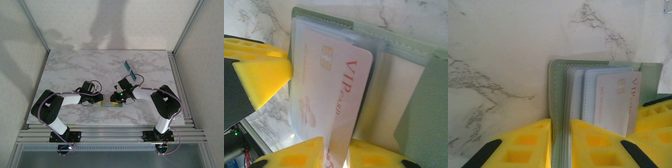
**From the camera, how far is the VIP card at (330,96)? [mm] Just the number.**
87

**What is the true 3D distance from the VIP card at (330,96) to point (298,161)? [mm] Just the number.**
36

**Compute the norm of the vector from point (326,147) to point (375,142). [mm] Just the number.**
31

